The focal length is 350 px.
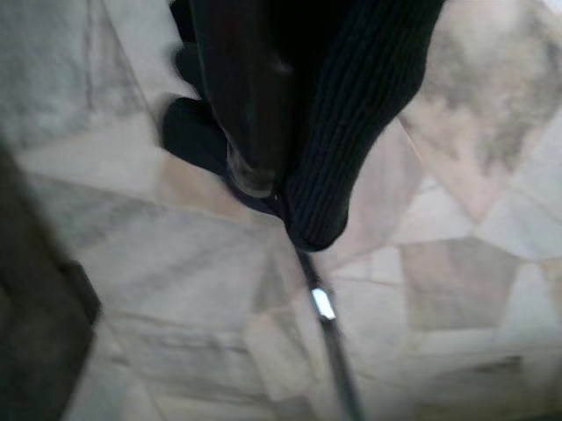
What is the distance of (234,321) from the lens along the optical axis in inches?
31.67

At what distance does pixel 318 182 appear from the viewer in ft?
0.23

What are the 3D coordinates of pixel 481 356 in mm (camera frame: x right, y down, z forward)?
(506, 356, 874)

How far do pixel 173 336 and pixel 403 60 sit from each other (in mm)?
856

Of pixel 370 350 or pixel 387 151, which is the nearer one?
pixel 387 151

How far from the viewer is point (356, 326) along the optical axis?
2.696ft

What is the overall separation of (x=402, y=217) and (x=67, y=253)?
71.3 cm

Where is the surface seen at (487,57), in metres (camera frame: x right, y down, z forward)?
(0.369, -0.283, 0.618)

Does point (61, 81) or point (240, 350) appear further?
point (240, 350)

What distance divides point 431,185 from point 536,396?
708mm

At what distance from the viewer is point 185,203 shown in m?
0.69

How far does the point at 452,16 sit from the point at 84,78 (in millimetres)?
640

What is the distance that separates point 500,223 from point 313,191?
2.707 feet

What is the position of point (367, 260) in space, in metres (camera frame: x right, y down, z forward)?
(0.188, 0.097, 0.761)

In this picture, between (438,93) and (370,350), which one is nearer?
(438,93)

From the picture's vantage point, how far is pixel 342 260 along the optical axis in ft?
2.49

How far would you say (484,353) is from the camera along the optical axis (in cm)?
87.0

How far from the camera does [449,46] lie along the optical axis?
60.9cm

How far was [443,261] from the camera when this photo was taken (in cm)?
77.7

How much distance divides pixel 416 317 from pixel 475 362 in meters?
0.22

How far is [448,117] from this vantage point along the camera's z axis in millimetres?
652
